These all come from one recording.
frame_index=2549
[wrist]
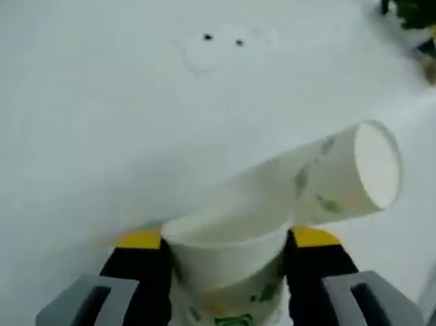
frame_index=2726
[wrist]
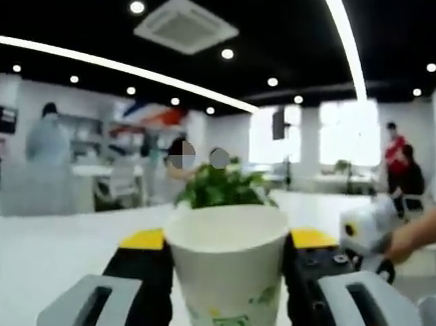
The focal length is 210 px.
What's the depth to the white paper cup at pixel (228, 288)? 8.2 centimetres
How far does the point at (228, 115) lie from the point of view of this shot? 663.9 centimetres
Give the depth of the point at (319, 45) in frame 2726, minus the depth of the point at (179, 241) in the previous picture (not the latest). 261.6 centimetres
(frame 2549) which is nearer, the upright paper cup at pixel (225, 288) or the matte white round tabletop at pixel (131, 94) the upright paper cup
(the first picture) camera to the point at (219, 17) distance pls 21.1 centimetres
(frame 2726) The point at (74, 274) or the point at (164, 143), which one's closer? the point at (74, 274)
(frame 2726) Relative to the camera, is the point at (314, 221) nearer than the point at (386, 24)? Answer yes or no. yes
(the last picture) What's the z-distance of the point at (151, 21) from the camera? 186.6 centimetres
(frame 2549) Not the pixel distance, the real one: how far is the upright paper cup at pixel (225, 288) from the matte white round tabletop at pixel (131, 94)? 15.9 centimetres
